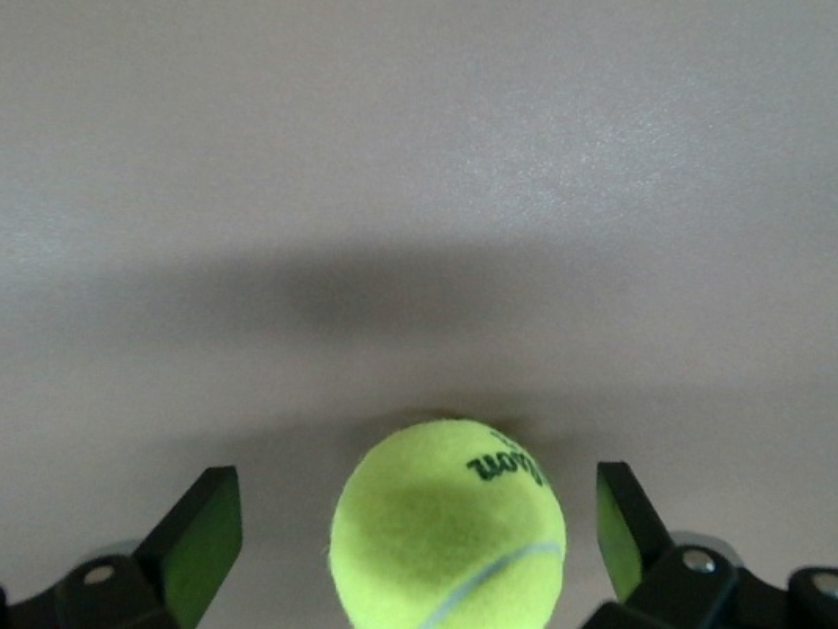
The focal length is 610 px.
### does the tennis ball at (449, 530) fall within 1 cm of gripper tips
Nope.

